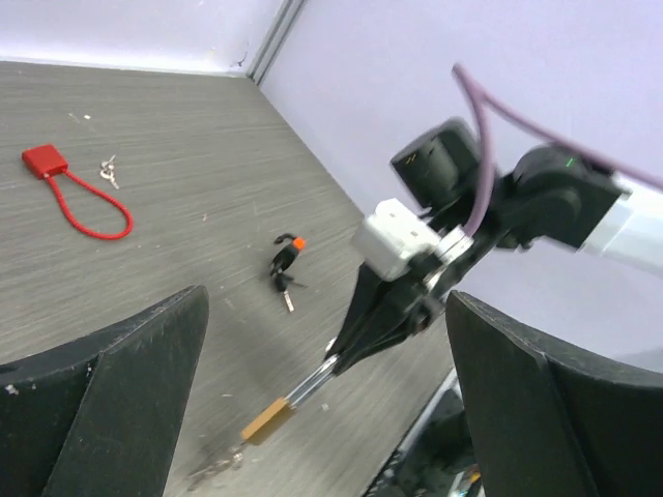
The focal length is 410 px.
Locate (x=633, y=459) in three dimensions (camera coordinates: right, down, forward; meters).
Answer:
(0.045, 0.031, 0.060)

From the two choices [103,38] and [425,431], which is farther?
[103,38]

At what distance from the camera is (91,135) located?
53.2cm

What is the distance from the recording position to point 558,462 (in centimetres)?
7.6

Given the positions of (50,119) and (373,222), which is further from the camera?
(50,119)

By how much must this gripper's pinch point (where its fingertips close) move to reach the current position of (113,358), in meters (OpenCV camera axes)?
(-0.043, 0.006, -0.066)

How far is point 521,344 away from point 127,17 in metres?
0.748

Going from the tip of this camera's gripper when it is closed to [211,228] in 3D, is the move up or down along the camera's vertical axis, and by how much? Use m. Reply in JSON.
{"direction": "up", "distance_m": 0.047}

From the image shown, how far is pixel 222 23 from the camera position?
749mm

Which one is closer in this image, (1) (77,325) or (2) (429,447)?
(1) (77,325)

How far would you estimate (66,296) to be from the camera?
1.307ft

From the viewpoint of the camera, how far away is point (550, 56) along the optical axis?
60.7 centimetres

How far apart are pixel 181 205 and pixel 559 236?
450mm

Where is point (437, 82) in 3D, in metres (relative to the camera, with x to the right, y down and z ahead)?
(0.186, -0.296, 0.711)

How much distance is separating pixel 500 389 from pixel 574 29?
67.3 cm

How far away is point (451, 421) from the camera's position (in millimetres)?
525

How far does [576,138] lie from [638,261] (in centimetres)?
38.0

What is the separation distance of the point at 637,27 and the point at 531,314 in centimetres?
46.3

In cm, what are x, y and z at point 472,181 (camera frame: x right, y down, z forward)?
(11.4, -5.5, 32.6)

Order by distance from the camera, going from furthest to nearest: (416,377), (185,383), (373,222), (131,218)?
1. (416,377)
2. (131,218)
3. (373,222)
4. (185,383)

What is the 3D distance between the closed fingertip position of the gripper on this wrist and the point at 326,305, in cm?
44.9

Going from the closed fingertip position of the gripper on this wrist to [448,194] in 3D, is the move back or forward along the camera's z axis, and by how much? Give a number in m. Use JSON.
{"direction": "forward", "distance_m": 0.184}

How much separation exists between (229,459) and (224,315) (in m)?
0.159

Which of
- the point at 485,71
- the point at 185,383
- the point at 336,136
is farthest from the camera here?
the point at 336,136

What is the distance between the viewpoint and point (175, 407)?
0.387 feet

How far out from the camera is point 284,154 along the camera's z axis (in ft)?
2.495

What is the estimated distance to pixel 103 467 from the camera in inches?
3.19
